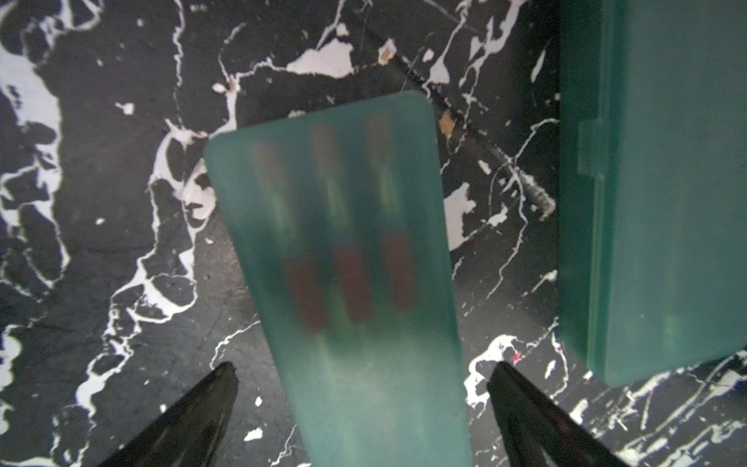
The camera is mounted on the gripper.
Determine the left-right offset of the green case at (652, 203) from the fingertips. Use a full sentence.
The lateral shift required before the jaws line up with the green case at (652, 203) is 9.9 centimeters to the right.
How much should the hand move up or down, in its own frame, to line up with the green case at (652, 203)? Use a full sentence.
The TCP, moving up or down in the tool frame to center on the green case at (652, 203), needs to go 5.5 centimeters up.
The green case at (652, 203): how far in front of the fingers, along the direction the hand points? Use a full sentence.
Projected onto the approach axis, the distance from the fingertips to the green case at (652, 203) comes to 2.1 centimeters.
